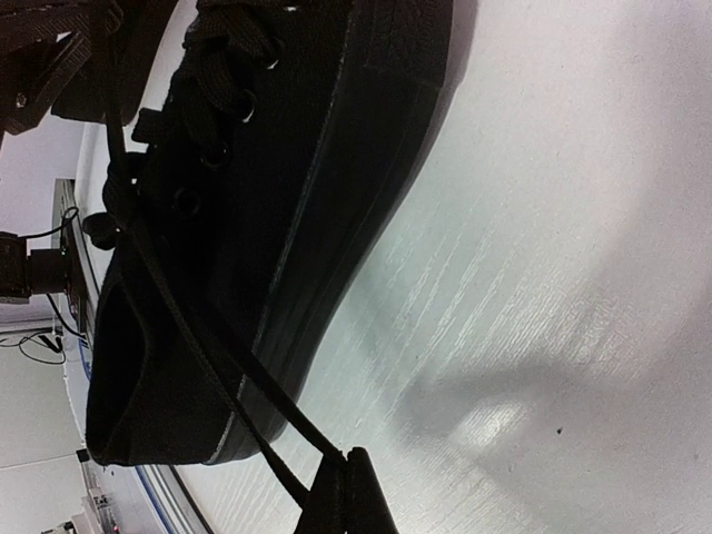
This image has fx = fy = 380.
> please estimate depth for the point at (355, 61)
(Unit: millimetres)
roughly 74 mm
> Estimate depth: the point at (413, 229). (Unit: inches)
roughly 4.1 in
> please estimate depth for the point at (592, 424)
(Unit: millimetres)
roughly 72 mm
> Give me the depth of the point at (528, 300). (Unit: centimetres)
roughly 8.3 cm
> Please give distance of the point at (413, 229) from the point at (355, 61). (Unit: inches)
roughly 1.9 in
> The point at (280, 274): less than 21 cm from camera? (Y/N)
Y
